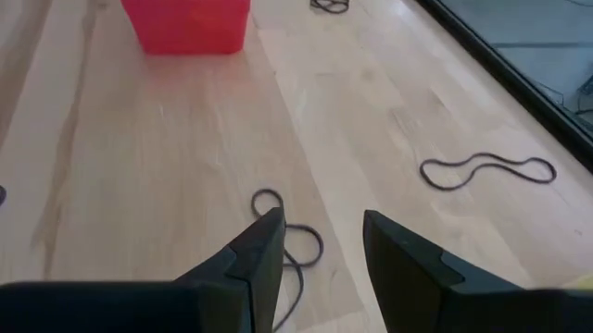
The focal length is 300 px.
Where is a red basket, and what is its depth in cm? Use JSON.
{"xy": [183, 27], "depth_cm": 30.7}
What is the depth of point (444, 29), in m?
0.474
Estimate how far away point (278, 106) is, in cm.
30.6
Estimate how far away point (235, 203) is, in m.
0.233
